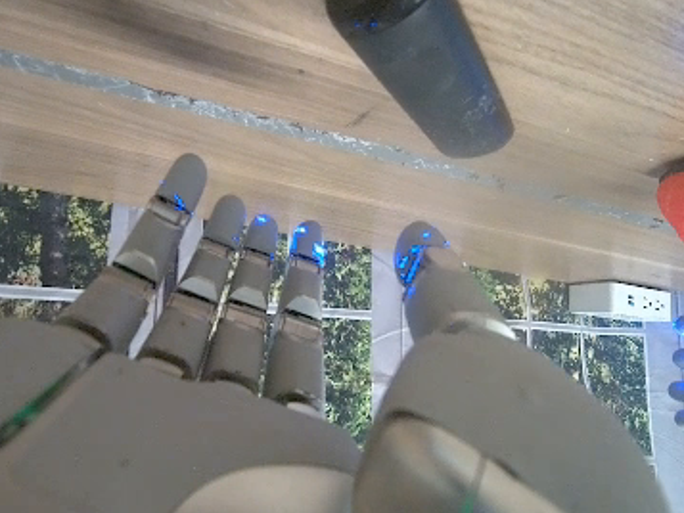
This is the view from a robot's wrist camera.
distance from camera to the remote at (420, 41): 16 centimeters.
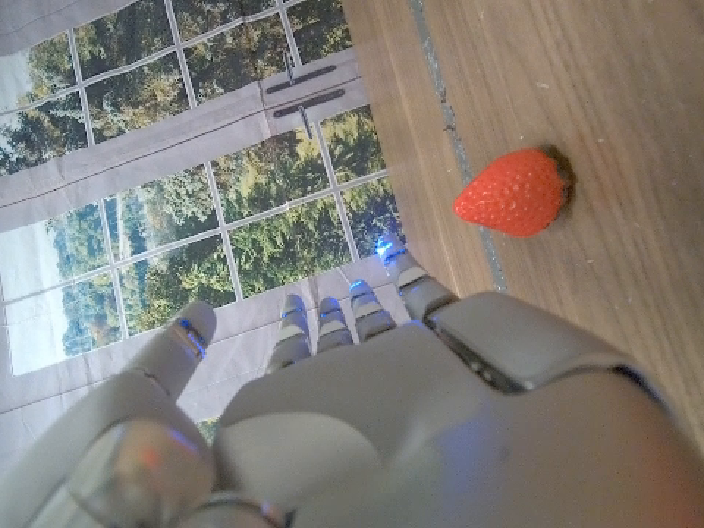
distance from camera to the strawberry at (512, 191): 17 centimeters.
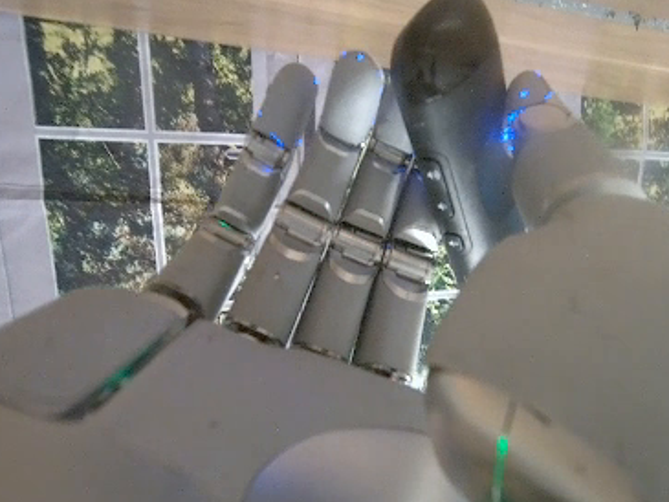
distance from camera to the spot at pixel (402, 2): 31 centimeters.
